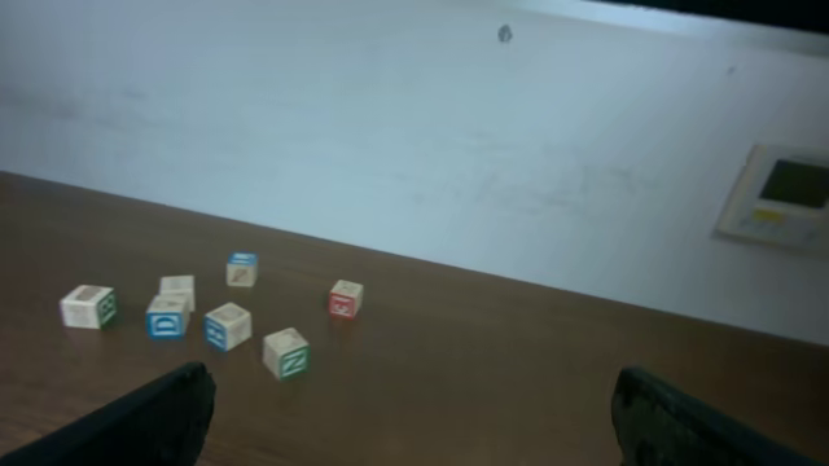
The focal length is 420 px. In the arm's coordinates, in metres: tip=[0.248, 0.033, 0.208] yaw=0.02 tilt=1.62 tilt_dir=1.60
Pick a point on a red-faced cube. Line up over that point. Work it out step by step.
Red-faced cube: at (345, 300)
Going straight down, the gripper lands: below the picture
Offset right in the picture ≈ -0.049 m
Offset up in the picture ≈ 0.339 m
Picture right, in the arm's axes = (cos(yaw), sin(yaw)) = (cos(0.02), sin(0.02)) = (1.000, 0.020)
Picture up, in the arm's axes = (-sin(yaw), cos(yaw)) = (-0.020, 1.000)
Move = offset right * picture right + offset up * picture up = -0.049 * (1.000, 0.020) + 0.339 * (-0.020, 1.000) = (-0.056, 0.338) m
Goal = tip + move = (0.248, 0.033) + (-0.056, 0.338) = (0.192, 0.371) m
Distance to move = sqrt((-0.056)^2 + 0.338^2) = 0.343 m
Lined up before moving (within 0.02 m)? 0.343 >= 0.02, so no
